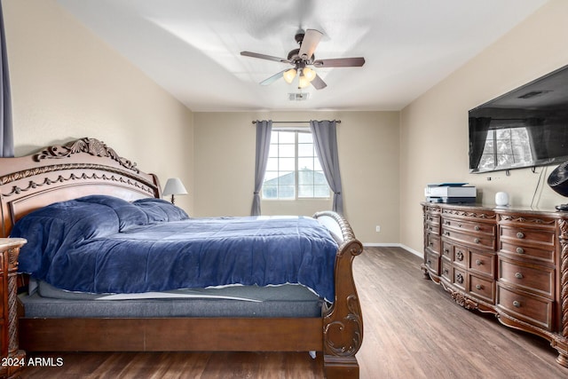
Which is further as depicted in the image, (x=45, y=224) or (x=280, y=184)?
(x=280, y=184)

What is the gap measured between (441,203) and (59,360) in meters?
3.61

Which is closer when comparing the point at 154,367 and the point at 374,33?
the point at 154,367

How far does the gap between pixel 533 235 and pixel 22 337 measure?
11.4 feet

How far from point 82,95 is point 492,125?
13.6 ft

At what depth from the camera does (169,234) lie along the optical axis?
1982 millimetres

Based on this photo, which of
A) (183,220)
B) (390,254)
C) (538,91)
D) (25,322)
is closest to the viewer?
(25,322)

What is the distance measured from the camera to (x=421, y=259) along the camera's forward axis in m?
4.19

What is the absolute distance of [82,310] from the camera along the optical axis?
1631mm

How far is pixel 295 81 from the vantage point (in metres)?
3.66

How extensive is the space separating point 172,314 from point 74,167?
1622 mm

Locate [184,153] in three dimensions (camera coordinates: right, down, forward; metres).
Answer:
(-1.84, -0.65, 4.81)

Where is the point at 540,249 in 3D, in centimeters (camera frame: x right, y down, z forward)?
(181, 43, 184)

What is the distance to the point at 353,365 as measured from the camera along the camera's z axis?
5.00ft

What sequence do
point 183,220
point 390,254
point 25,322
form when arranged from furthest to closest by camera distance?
point 390,254 → point 183,220 → point 25,322

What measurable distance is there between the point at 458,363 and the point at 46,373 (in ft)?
8.54

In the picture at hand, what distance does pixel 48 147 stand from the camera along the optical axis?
6.81 ft

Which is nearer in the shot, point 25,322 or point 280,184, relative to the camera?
point 25,322

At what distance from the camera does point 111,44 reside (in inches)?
112

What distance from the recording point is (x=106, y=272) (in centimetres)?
158

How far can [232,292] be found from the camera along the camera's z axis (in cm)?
163

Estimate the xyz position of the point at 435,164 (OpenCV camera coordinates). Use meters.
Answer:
(2.31, -0.38, 3.97)

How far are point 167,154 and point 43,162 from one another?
2.24 meters
